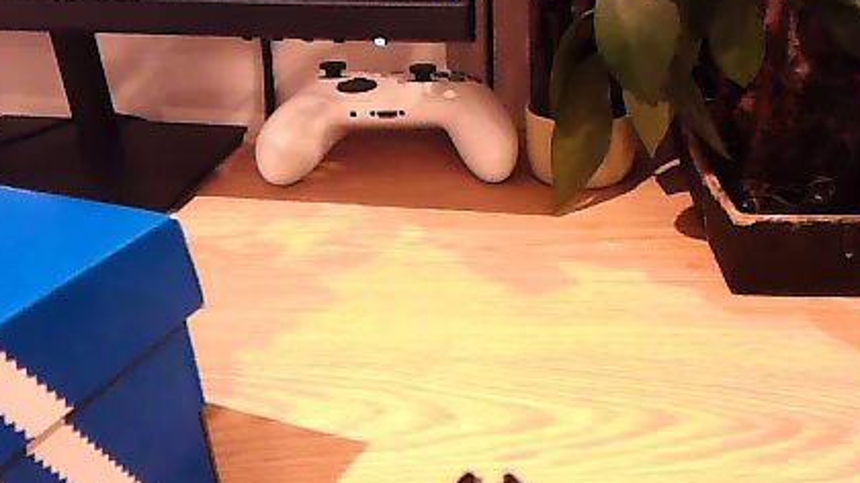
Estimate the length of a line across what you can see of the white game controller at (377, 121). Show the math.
Actual size ≈ 14.9 cm
Edges: (264, 124), (510, 119)
Size in the image = √((510 − 264)² + (124 − 119)²) = 246 px
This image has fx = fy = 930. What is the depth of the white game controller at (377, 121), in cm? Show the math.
Depth = focal length × actual size / size in the image = 930 × 14.9 / 246 = 56.3 cm
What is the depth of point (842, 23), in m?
0.396
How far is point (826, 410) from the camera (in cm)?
36.3
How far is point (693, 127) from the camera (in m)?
0.447
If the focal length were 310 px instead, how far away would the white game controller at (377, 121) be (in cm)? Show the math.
Depth = focal length × actual size / size in the image = 310 × 14.9 / 246 = 18.8 cm
